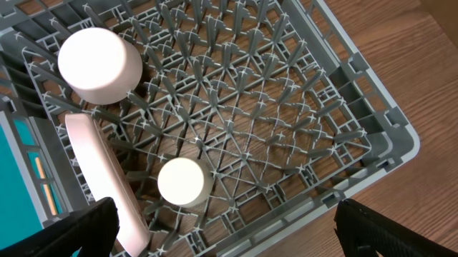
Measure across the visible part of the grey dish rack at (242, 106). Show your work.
Physical span ≈ 55.4 cm
Opposite edges: (31, 128), (412, 128)
Span in the image = 412 − 31 = 381 px
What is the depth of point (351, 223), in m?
0.084
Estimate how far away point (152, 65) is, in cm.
42.3
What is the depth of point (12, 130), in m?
0.306
